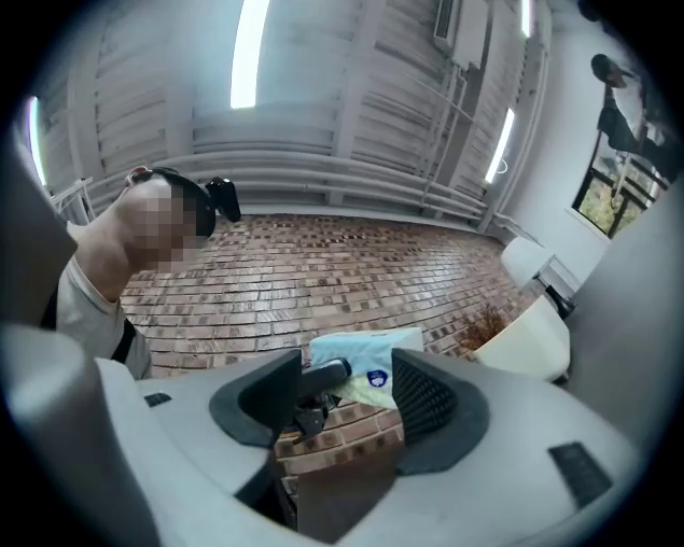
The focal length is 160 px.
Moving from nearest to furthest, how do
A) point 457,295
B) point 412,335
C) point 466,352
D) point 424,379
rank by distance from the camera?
point 424,379 < point 412,335 < point 466,352 < point 457,295

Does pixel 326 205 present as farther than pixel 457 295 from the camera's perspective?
Yes

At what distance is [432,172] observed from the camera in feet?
5.32

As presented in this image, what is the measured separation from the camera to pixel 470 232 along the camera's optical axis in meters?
2.00

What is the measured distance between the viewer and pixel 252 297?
661 mm

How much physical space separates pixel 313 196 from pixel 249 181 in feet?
1.97

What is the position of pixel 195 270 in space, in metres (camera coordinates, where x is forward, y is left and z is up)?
(0.689, 0.771, 0.013)

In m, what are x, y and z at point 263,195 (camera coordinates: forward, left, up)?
(1.318, 0.718, 0.712)

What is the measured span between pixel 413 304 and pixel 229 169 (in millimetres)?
1611

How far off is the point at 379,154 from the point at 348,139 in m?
0.40

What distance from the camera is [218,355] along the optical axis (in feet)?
1.49

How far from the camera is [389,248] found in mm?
1159

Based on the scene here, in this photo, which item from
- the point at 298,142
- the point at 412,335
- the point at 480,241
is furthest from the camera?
the point at 480,241

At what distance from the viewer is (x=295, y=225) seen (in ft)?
3.80

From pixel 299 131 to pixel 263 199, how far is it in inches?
27.21

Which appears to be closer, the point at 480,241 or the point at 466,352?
the point at 466,352

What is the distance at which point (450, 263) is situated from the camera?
120.3cm

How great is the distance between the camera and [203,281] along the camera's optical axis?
656 millimetres

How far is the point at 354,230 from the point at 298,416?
1.21 metres

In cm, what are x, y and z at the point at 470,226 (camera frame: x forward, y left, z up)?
(216.9, -206.7, 75.6)

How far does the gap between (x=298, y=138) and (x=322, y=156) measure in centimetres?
34.3

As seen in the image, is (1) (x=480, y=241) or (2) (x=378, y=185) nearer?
(2) (x=378, y=185)

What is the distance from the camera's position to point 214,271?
2.345 feet
